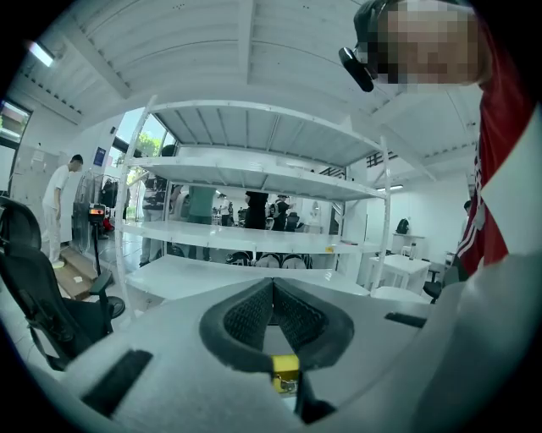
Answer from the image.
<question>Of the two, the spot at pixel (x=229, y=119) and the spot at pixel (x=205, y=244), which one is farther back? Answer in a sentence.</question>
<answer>Between the spot at pixel (x=229, y=119) and the spot at pixel (x=205, y=244), the object deeper in the scene is the spot at pixel (x=229, y=119).</answer>
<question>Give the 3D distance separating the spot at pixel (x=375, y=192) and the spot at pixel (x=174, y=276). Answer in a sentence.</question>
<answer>The 3D distance between the spot at pixel (x=375, y=192) and the spot at pixel (x=174, y=276) comes to 1681 millimetres.</answer>
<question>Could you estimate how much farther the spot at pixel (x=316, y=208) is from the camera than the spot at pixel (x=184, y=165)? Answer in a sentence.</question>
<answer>Taking the spot at pixel (x=184, y=165) as the reference, the spot at pixel (x=316, y=208) is farther away by 3476 millimetres.</answer>
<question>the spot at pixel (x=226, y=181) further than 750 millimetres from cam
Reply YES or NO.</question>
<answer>YES</answer>
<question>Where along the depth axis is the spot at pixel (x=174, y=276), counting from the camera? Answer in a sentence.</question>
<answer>The spot at pixel (x=174, y=276) lies at roughly 792 millimetres from the camera.</answer>
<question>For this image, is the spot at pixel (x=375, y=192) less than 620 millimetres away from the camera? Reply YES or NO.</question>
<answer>NO</answer>
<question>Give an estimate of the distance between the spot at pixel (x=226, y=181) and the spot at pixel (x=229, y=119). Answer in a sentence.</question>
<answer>The 3D distance between the spot at pixel (x=226, y=181) and the spot at pixel (x=229, y=119) comes to 510 millimetres.</answer>
